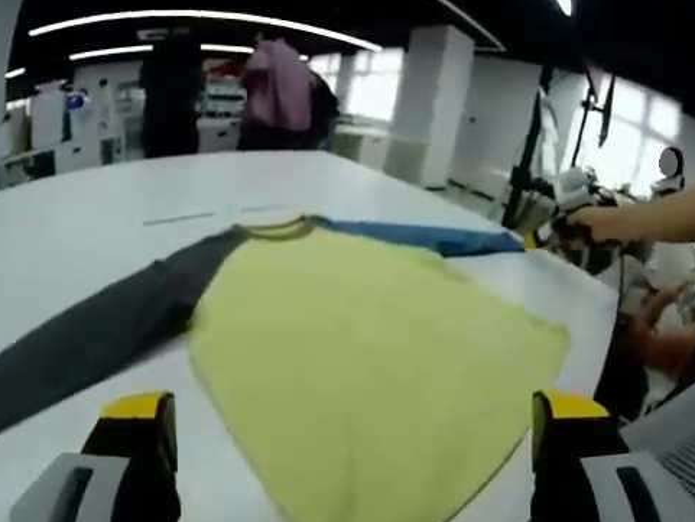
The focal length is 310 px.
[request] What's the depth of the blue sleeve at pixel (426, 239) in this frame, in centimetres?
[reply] 51.8 cm.
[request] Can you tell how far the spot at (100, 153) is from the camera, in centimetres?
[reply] 155.9 cm.
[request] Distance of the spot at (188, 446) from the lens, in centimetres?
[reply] 15.3 cm.
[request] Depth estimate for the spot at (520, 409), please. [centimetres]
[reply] 21.7 cm.
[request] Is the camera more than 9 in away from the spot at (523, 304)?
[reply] Yes.
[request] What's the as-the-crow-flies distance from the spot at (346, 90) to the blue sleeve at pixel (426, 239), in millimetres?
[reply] 6003 mm.
